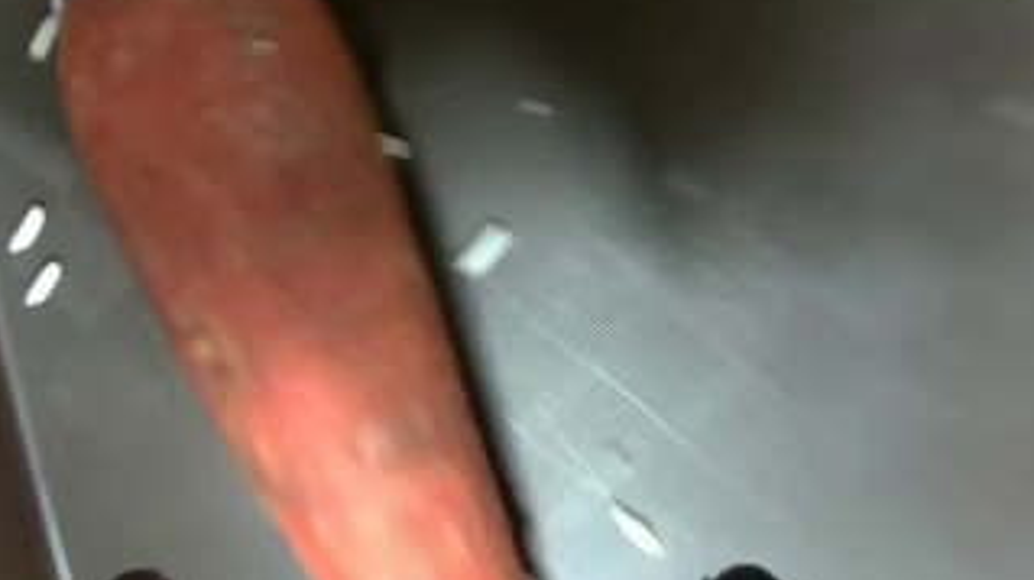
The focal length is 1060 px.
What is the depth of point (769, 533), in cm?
13.6
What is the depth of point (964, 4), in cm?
11.1
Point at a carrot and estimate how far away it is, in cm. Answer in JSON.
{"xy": [222, 121], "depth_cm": 9.6}
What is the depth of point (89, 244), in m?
0.125
